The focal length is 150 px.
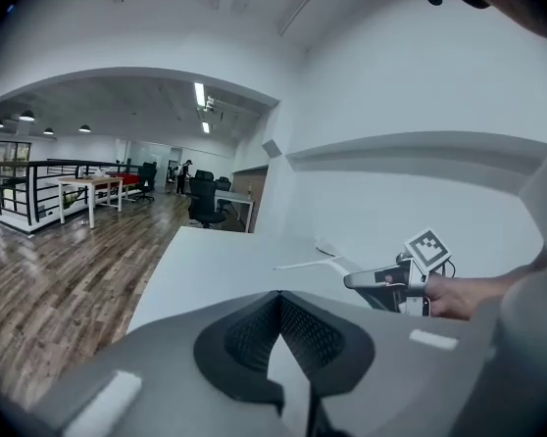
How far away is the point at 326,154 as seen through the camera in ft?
3.96

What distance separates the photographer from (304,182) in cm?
148.9

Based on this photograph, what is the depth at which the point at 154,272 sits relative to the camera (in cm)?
39.0

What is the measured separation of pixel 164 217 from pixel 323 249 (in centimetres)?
348.2

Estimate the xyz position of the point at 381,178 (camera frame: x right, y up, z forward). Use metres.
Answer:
(0.638, 0.240, 0.739)

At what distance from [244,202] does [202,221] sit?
99.6 centimetres

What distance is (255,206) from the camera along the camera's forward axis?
3053mm

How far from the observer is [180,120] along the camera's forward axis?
13.927 feet

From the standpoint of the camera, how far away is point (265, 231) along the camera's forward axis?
1.78m

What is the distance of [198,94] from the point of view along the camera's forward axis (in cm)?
262.5

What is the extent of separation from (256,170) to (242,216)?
124.3 centimetres

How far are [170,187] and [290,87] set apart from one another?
209.23 inches

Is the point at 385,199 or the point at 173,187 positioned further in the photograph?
the point at 173,187

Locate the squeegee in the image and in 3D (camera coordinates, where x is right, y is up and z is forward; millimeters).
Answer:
(307, 264), at (169, -230, 713)

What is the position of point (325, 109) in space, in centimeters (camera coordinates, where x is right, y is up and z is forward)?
(42.8, 92.0, 103.5)

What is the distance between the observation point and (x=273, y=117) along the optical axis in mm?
1680

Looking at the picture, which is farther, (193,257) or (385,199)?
(385,199)
